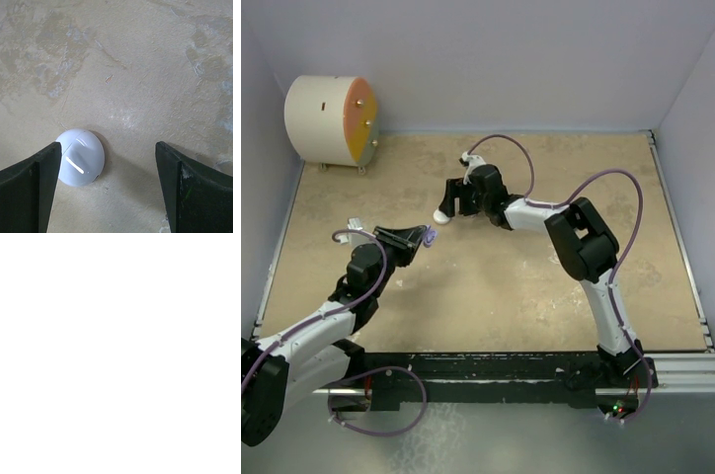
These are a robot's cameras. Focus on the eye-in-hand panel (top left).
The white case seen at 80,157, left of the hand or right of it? Pretty sure it's left.
